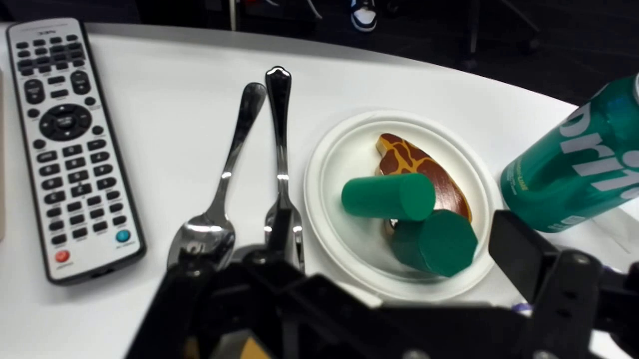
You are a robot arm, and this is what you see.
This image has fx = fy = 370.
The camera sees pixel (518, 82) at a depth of 156.6 cm.
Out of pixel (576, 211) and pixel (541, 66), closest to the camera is pixel (576, 211).
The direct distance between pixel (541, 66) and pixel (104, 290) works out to 191.0 cm.
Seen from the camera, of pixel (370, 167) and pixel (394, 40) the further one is pixel (394, 40).
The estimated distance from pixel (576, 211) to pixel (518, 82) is 153.9 cm.
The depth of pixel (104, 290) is 21.2 cm.
